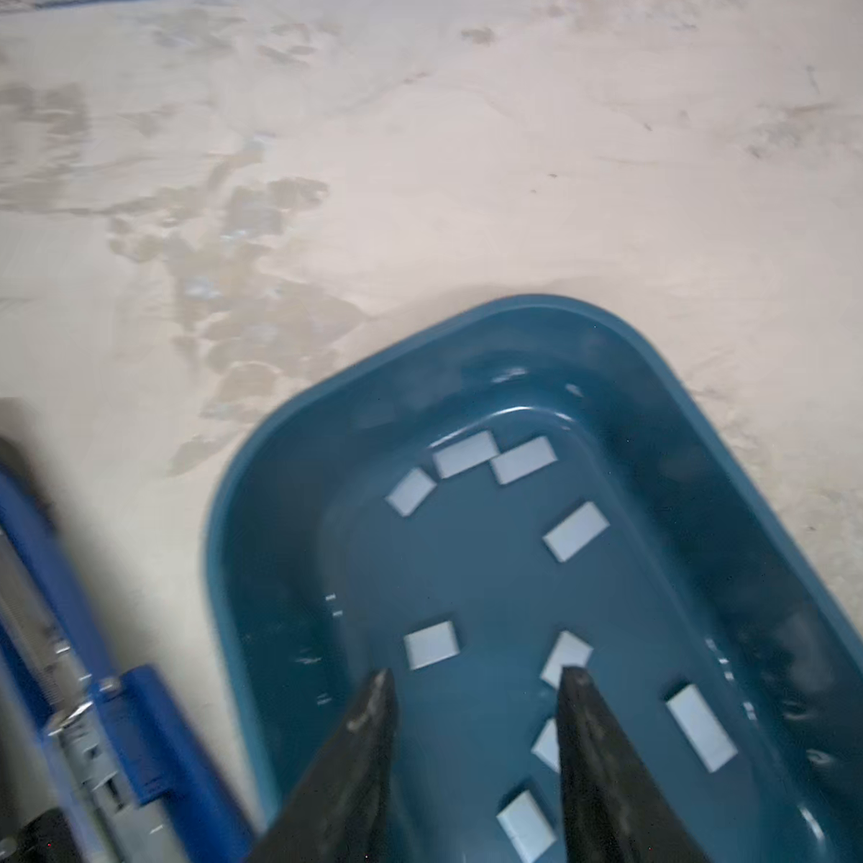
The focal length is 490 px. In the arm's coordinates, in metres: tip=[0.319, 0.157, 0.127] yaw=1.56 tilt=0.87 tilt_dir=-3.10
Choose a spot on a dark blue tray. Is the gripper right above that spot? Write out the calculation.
Dark blue tray: at (692, 595)
Spot straight below the gripper: (485, 675)
Error right in the image ~ 0.085 m
Error up in the image ~ 0.027 m
Image right, in the arm's axes = (cos(yaw), sin(yaw)) = (cos(1.56), sin(1.56)) = (0.011, 1.000)
Image up, in the arm's axes = (-sin(yaw), cos(yaw)) = (-1.000, 0.011)
Move = error right * image right + error up * image up = 0.085 * (0.011, 1.000) + 0.027 * (-1.000, 0.011) = (-0.026, 0.085) m
Goal = tip + move = (0.319, 0.157) + (-0.026, 0.085) = (0.293, 0.242) m
Length of the move = sqrt((-0.026)**2 + 0.085**2) = 0.089 m
Lined up (within 0.02 m)? 0.089 >= 0.02, so no
